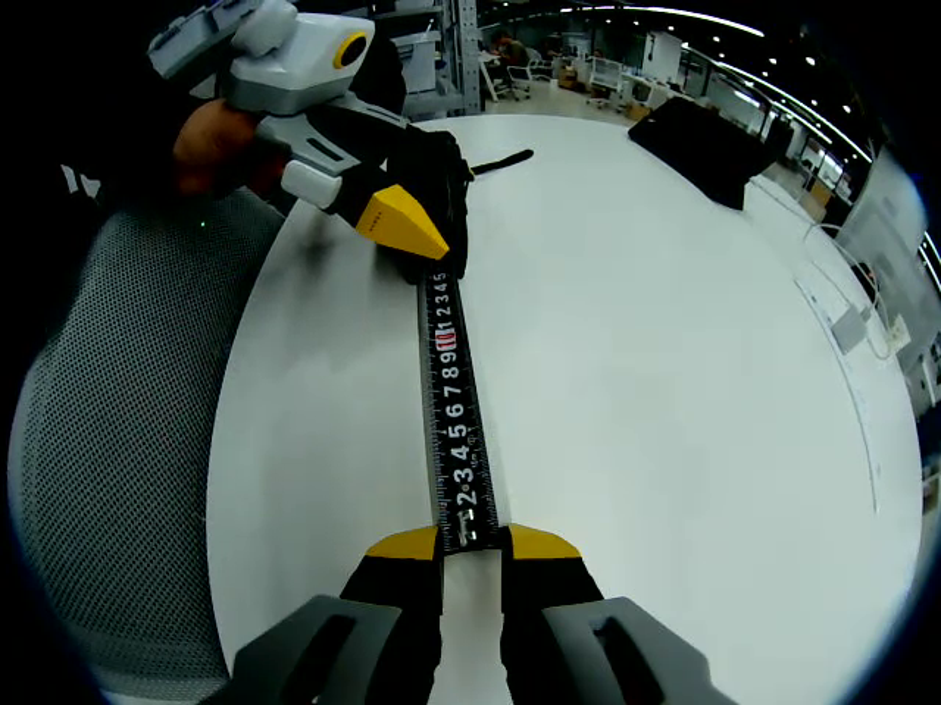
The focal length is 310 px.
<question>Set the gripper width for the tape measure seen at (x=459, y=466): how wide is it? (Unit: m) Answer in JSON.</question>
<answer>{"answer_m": 0.023}</answer>
